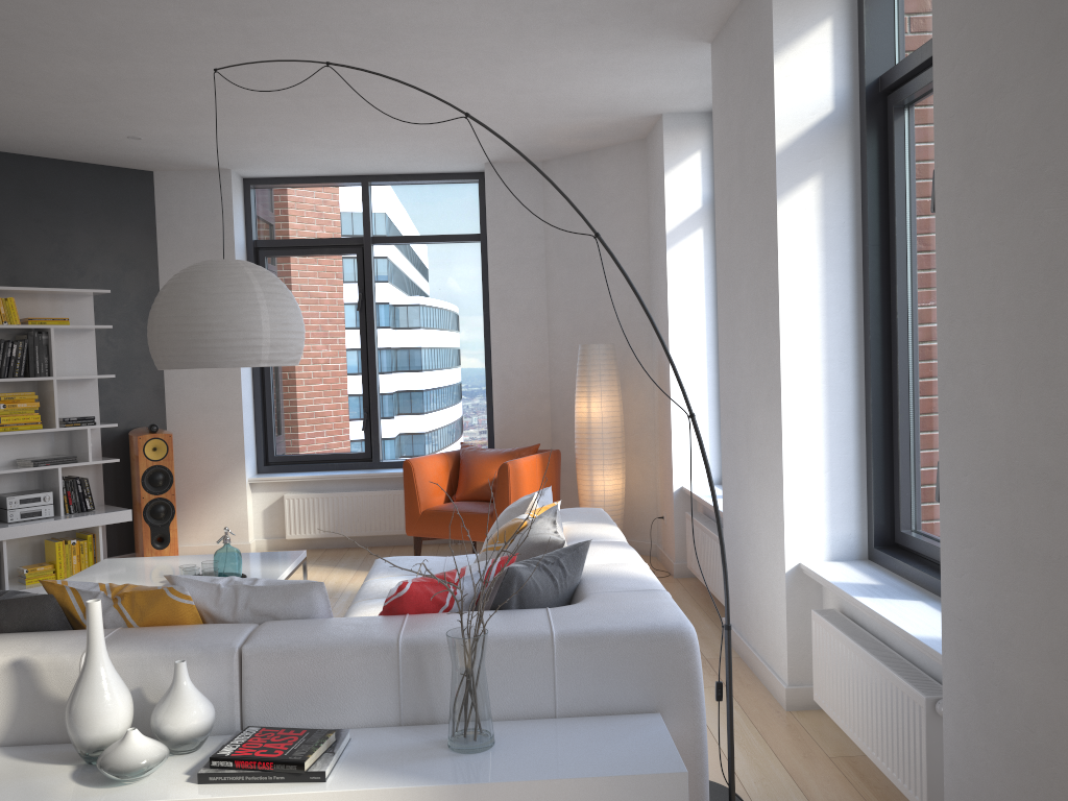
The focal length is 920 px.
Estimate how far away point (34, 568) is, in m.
6.228
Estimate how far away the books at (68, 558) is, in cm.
635.0
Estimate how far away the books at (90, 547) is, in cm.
650.7
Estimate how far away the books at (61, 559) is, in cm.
635.0
